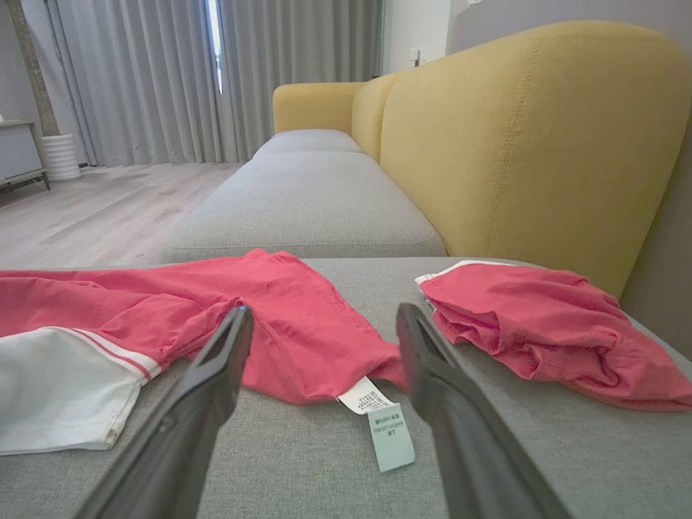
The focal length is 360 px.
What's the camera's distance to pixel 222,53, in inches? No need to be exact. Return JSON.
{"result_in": 128}
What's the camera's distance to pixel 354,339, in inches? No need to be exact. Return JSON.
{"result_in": 10}
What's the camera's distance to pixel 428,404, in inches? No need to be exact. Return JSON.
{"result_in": 3}
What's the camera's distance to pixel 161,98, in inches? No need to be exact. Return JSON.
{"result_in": 132}
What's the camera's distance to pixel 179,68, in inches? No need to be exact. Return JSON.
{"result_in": 129}
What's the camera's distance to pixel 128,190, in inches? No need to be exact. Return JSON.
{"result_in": 97}
